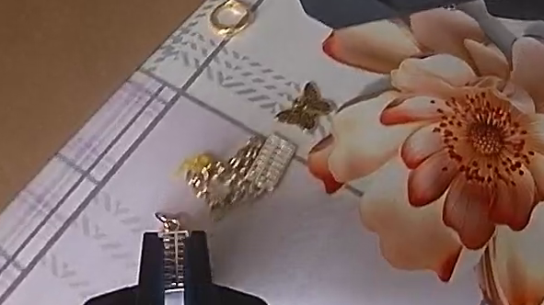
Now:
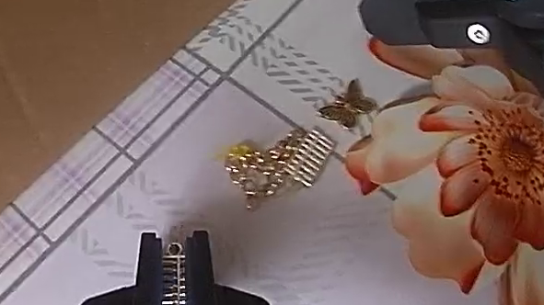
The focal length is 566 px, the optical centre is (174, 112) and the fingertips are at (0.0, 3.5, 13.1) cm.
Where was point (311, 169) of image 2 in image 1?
[273, 174]
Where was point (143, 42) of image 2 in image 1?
[95, 66]
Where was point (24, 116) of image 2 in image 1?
out of view
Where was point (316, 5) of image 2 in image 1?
[268, 15]
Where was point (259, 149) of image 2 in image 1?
[219, 159]
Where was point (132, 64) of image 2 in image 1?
[86, 89]
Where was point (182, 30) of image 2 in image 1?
[135, 52]
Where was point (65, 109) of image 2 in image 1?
[23, 137]
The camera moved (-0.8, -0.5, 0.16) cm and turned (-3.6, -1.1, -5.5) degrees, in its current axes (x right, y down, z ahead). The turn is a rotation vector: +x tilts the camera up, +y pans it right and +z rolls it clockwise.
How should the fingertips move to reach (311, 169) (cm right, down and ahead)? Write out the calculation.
Same point in image 1: (273, 174)
Lens distortion: too large to triangulate
Depth by eye ~ 14.0 cm
Right of the camera = (x - centre x) * depth / focal length = (311 - 174) * 14.0 / 566 = 3.4 cm
Down from the camera = (y - centre y) * depth / focal length = (169 - 112) * 14.0 / 566 = 1.4 cm
From the fingertips = (right, down, depth) - fingertips = (3.4, 1.4, 14.0) - (0.0, 3.5, 13.1) = (3.4, -2.1, 0.9) cm
Between the fingers? maybe
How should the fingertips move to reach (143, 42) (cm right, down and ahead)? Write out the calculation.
Same point in image 1: (95, 66)
Lens distortion: small
Without the rotation = (95, 66) rotated by (3.6, 1.1, 5.5) degrees = (112, 23)
Disparity in x = 112 - 143 = -31 px
Pixels from centre = 112 - 174 = -62 px
Depth = (focal length * move right - pixels from centre * move ahead) / disparity = (566 * (-0.8) - (-62) * 0.16) / (-31) = (-452.8 - (-9.92)) / (-31) = -442.88 / (-31) = 14.3 cm
Right of the camera = (x - centre x) * depth / focal length = (143 - 174) * 14.3 / 566 = -0.8 cm
Down from the camera = (y - centre y) * depth / focal length = (42 - 112) * 14.3 / 566 = -1.8 cm
From the fingertips = (right, down, depth) - fingertips = (-0.8, -1.8, 14.3) - (0.0, 3.5, 13.1) = (-0.8, -5.3, 1.2) cm
Between the fingers? no
